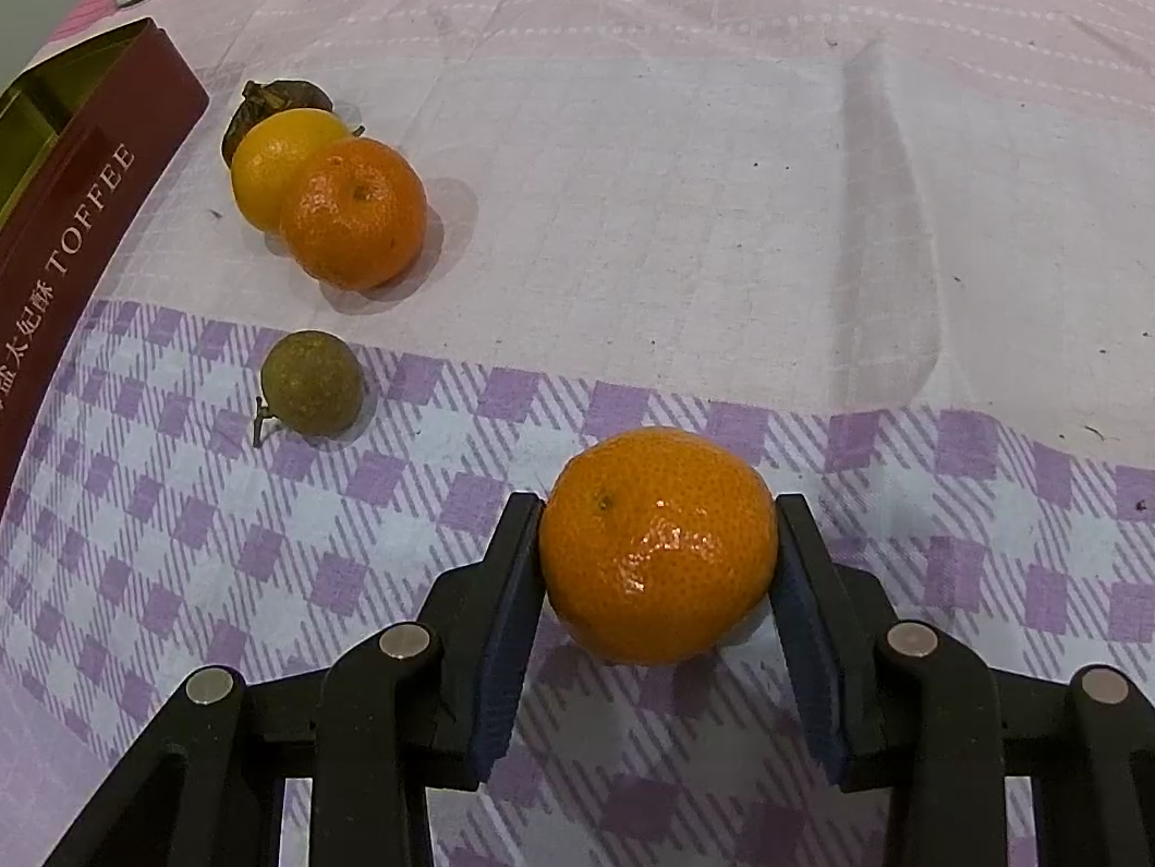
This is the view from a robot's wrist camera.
If a divider is placed between the small brownish-green fruit at (309, 381) and the orange at (655, 533), on which side of it in the image does the orange at (655, 533) end up, right or left?
Answer: Right
If my eyes are on the dark fruit at (262, 100) and I'm where the camera is, should I glance right or left to spot the orange at (655, 533)?
Answer: Right
Which way should the wrist camera pan, left or right, to push the dark fruit at (262, 100) out of the image soonest?
Answer: Right
A laser rangefinder at the camera fires one pulse that strikes both the dark fruit at (262, 100) and the orange at (655, 533). Does the reflection off the dark fruit at (262, 100) come back earlier?
Answer: No
